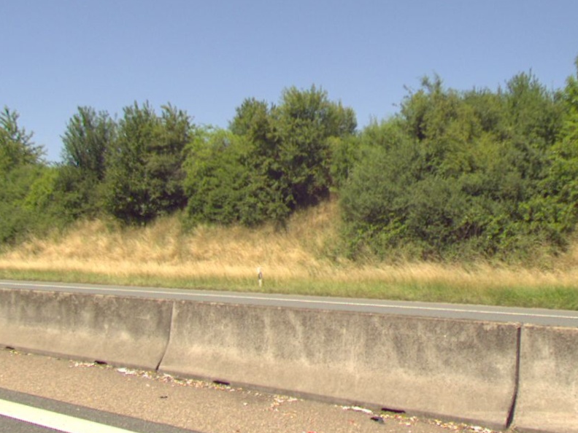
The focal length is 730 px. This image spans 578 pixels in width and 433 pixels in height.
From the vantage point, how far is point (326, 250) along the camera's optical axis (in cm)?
3244

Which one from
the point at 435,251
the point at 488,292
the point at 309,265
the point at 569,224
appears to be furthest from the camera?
the point at 309,265

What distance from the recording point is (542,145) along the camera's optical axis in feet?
97.8

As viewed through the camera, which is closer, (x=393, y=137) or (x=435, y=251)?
(x=435, y=251)

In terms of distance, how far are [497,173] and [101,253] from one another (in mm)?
24100

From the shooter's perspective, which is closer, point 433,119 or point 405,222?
point 405,222

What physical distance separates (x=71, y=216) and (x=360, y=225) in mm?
26010

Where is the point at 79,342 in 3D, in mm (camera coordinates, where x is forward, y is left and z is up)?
(8926, 2584, -1510)

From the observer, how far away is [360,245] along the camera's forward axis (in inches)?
1237

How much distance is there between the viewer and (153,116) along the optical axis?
4847cm

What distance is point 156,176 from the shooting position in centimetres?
4510

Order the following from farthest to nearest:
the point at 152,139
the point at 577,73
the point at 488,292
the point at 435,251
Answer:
1. the point at 152,139
2. the point at 577,73
3. the point at 435,251
4. the point at 488,292

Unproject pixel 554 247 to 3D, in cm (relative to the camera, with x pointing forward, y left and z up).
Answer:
(2694, -981, -113)

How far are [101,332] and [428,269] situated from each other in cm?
1982

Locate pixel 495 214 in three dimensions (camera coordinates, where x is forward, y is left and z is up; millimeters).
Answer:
(28368, -8038, 54)

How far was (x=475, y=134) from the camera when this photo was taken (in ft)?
105

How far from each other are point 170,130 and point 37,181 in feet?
46.0

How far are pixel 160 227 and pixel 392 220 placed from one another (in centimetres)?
1709

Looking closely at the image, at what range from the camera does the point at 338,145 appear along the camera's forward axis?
37848 millimetres

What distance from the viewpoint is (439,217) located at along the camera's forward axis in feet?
95.1

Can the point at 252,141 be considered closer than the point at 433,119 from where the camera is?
No

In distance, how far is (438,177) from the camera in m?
31.5

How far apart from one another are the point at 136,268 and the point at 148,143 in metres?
9.56
